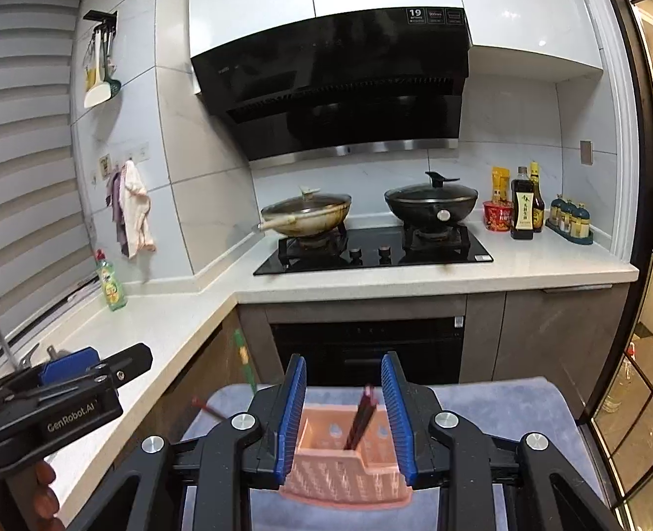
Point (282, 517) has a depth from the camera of 307 mm.
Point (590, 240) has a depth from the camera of 830 mm.
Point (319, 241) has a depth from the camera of 1104 mm.
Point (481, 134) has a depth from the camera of 1104 mm.
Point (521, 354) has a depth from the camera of 807 mm.
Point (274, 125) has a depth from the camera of 1117 mm.
